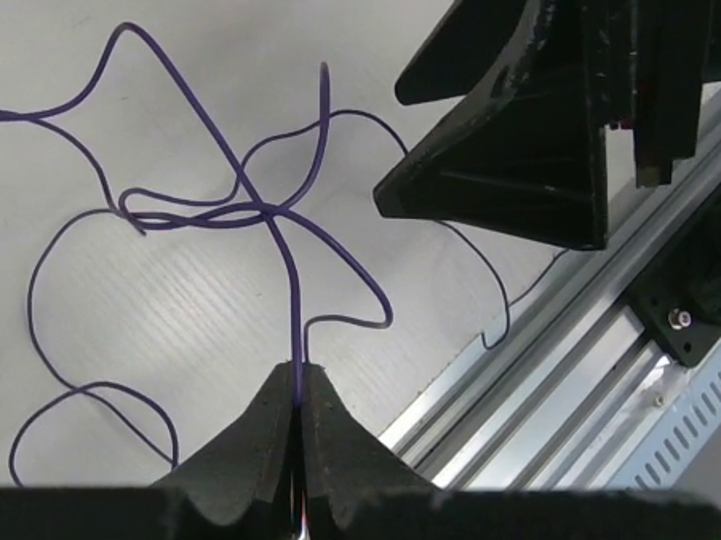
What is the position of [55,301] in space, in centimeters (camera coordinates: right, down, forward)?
(-15.0, 1.5, 28.9)

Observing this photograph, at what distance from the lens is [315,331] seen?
34.0 centimetres

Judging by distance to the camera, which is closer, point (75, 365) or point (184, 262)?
point (75, 365)

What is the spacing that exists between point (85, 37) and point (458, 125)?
0.712ft

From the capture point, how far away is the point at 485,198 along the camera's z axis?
0.203 meters

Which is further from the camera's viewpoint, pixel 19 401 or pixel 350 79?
pixel 350 79

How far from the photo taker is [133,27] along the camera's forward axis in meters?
0.317

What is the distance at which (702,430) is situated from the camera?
0.446 m

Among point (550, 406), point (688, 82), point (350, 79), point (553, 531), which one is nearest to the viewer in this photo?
point (553, 531)

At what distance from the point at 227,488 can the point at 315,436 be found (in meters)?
0.023

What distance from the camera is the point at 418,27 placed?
382mm

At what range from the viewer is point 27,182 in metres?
0.289

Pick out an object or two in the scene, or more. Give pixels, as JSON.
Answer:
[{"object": "cables", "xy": [270, 218]}]

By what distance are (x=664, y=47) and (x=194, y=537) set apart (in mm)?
153

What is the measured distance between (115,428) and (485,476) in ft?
0.703

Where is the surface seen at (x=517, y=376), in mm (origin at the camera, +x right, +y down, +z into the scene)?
(93, 65, 388)

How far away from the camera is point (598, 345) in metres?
0.415

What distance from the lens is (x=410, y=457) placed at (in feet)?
1.164
